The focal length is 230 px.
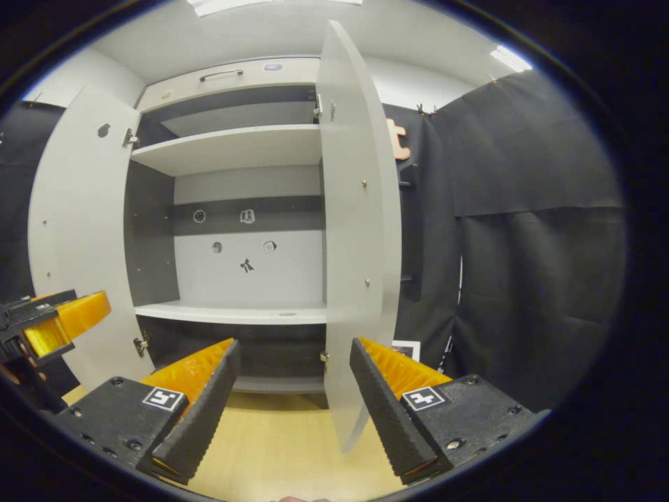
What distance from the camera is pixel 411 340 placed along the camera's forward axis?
1004mm

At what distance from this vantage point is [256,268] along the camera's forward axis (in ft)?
2.205

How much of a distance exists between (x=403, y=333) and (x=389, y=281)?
3.241ft

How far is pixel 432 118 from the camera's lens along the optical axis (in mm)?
982

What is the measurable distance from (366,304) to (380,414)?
0.418ft

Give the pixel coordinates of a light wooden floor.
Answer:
[276, 446]

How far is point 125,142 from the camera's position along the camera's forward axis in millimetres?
290

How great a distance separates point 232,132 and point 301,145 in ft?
0.557

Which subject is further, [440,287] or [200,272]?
[440,287]

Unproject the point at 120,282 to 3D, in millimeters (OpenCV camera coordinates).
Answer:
(-483, 80, 332)

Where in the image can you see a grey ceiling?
(262, 32)

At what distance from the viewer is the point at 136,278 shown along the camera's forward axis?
40.4 cm

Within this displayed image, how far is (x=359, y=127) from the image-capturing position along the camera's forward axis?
179 millimetres

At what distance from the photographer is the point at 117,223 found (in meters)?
0.314

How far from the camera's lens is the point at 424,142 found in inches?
38.87

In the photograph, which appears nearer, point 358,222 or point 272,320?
point 358,222

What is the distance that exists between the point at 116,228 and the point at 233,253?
0.385 m

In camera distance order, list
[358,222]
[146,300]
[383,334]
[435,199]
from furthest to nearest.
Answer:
1. [435,199]
2. [146,300]
3. [358,222]
4. [383,334]

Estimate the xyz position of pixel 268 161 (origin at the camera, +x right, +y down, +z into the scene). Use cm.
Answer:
(-17.9, -29.6, 57.8)
